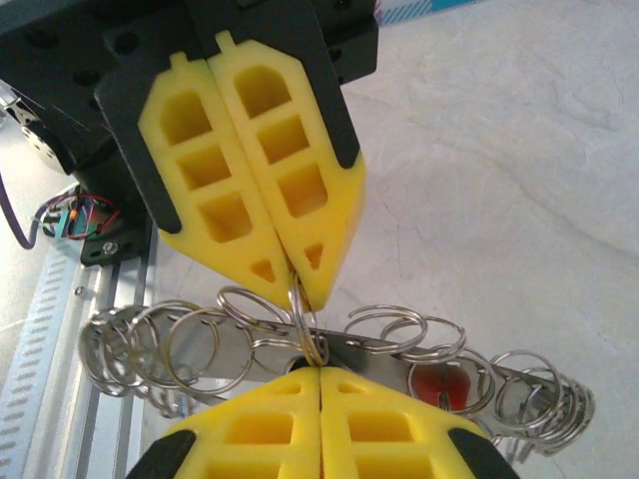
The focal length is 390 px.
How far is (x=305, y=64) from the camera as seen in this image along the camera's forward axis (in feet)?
0.278

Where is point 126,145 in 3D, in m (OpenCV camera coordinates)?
(-0.042, -0.021, 0.087)

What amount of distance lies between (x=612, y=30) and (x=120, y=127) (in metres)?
0.610

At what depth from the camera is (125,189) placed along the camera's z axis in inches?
16.39

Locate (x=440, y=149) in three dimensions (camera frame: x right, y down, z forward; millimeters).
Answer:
(130, -95, 405)

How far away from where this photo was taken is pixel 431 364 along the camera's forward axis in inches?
4.66

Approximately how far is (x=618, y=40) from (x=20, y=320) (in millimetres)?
720

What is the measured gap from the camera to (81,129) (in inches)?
13.48

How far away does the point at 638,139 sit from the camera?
0.365 m

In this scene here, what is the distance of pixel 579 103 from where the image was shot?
1.344 ft

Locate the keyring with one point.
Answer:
(305, 324)

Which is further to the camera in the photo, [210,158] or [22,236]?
[22,236]

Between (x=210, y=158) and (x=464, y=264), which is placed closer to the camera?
(x=210, y=158)

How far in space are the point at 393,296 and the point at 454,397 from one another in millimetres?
196

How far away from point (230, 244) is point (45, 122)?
0.329 meters

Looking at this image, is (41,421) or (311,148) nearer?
(311,148)

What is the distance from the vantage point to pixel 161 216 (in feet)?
0.292

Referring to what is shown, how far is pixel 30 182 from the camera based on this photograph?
0.509 metres
